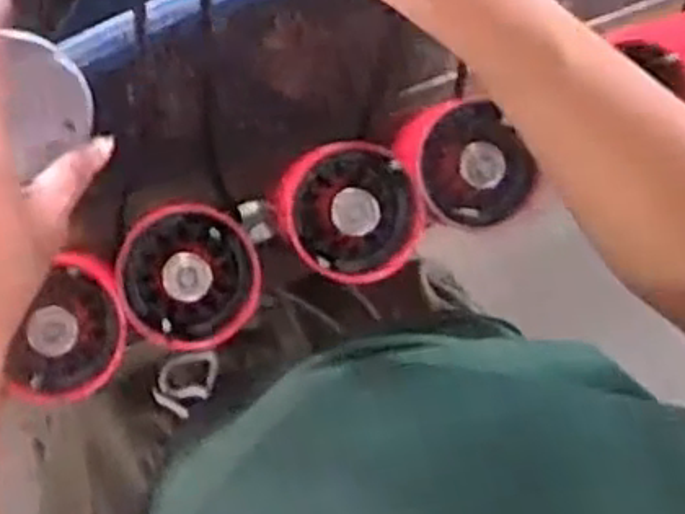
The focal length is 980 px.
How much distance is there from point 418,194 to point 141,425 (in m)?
0.242

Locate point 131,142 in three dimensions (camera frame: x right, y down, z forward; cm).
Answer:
(-14.4, -7.8, 65.3)

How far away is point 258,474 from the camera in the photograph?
0.445 metres

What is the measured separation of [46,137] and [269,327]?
229 millimetres

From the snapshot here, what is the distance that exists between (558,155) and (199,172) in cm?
29.7

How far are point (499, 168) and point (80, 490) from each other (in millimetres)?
350

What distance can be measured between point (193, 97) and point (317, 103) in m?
0.103

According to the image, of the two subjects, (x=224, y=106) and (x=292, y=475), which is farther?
(x=224, y=106)

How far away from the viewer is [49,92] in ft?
1.550

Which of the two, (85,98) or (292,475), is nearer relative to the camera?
(292,475)

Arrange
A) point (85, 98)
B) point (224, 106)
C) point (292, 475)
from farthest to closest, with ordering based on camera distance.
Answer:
point (224, 106) → point (85, 98) → point (292, 475)

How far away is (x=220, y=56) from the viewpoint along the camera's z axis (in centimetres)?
67.0

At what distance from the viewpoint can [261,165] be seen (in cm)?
71.1

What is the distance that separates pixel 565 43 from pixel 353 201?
0.548ft

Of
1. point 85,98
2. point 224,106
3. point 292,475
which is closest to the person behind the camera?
point 292,475

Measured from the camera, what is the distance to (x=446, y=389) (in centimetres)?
43.7

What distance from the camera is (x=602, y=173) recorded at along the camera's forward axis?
0.445 metres

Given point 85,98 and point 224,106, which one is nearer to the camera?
point 85,98

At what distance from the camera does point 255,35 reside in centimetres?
68.1

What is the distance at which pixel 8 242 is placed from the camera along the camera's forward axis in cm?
43.6

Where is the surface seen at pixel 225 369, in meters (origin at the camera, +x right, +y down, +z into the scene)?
(-0.076, 0.070, 0.635)

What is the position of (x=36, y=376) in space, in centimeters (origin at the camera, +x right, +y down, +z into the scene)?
(-16.8, 6.4, 53.5)

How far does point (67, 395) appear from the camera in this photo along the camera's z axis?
532mm
